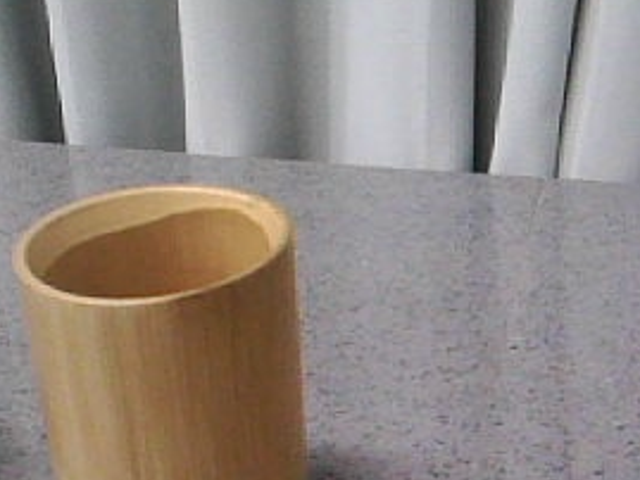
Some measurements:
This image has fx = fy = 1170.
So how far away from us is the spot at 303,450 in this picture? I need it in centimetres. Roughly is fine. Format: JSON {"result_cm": 37}
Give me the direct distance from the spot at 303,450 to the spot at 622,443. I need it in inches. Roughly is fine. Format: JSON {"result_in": 6}
